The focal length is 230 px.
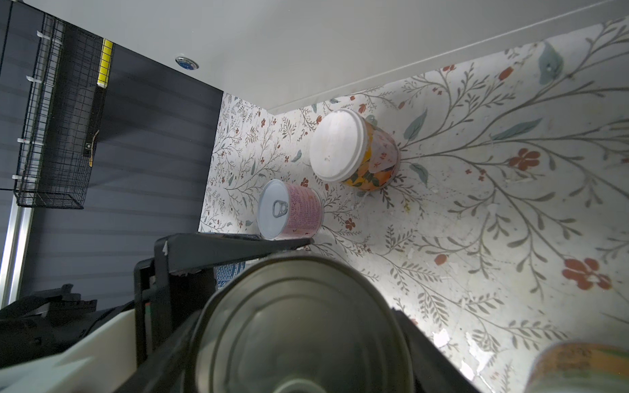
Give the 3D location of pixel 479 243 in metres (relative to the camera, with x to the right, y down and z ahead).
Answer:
(0.131, 0.035, 0.192)

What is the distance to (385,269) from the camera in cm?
24.4

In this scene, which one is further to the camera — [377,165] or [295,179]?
[295,179]

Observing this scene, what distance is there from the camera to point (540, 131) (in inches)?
6.88

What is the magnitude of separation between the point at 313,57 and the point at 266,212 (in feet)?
0.609

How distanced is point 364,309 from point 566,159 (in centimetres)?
18.5

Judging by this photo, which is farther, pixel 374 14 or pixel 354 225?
pixel 354 225

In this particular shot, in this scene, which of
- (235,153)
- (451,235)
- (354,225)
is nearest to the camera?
(451,235)

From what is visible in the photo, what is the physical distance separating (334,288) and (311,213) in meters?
0.222

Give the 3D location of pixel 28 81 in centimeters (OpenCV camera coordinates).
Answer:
(-60.3, -22.7, 43.4)

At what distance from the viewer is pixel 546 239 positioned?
166 mm

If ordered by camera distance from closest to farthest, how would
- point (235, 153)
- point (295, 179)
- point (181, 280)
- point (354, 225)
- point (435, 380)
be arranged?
point (435, 380)
point (181, 280)
point (354, 225)
point (295, 179)
point (235, 153)

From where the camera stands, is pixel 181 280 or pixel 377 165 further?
pixel 377 165

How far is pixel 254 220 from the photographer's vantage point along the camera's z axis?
0.449 m

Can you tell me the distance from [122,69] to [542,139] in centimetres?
80.2

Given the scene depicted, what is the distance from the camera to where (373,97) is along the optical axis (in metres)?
0.283

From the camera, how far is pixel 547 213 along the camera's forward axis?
0.549 feet

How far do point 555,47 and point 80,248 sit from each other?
0.888m

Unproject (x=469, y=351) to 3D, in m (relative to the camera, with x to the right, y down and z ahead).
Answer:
(0.120, 0.113, 0.188)

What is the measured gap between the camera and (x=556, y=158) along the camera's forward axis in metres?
0.168

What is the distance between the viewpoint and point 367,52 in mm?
222

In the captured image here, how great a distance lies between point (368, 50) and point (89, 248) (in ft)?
2.525

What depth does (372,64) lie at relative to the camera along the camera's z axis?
0.239 meters
